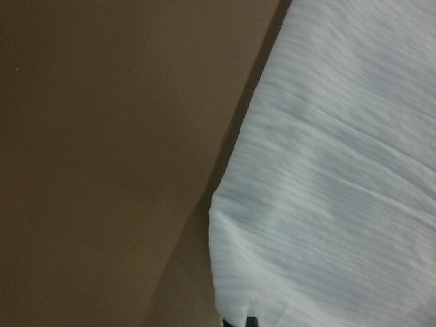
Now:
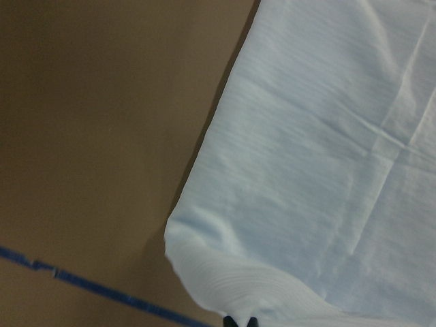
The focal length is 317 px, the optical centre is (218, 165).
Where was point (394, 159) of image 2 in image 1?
out of view
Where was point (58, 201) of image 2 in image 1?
out of view
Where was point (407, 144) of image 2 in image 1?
out of view
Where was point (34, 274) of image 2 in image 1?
out of view
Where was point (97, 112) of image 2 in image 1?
out of view
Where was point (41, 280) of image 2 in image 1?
out of view
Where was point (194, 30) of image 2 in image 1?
out of view
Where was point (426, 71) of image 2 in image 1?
out of view
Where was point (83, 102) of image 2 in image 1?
out of view
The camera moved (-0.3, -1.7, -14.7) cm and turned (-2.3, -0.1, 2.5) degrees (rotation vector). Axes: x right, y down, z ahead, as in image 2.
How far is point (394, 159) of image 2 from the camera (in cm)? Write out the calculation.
Match in image 1: out of view, so can't triangulate
Depth by eye ≈ 34.6 cm
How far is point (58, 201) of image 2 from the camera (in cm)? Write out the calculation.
Match in image 1: out of view, so can't triangulate
Depth by eye ≈ 31.7 cm
